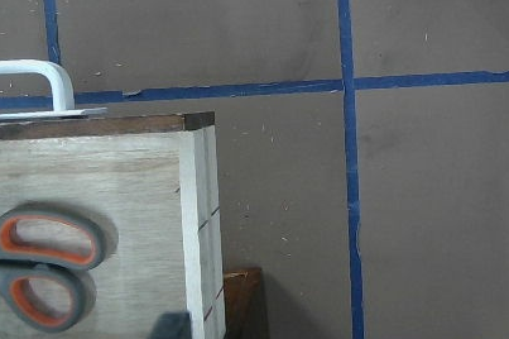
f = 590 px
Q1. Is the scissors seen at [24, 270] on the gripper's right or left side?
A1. Left

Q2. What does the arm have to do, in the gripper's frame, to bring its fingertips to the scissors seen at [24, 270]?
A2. 20.1 centimeters left, 6.3 centimeters down, 19.9 centimeters forward

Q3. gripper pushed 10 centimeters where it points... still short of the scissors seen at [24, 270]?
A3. Yes

